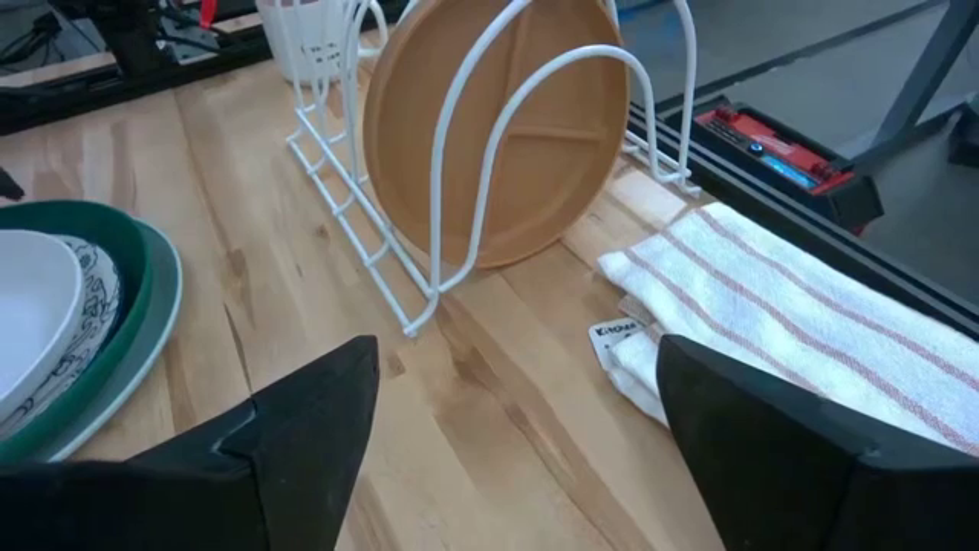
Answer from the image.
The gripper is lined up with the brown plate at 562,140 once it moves four centimetres right and two centimetres up.
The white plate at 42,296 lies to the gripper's left.
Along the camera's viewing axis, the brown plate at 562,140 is thirty-three centimetres out.
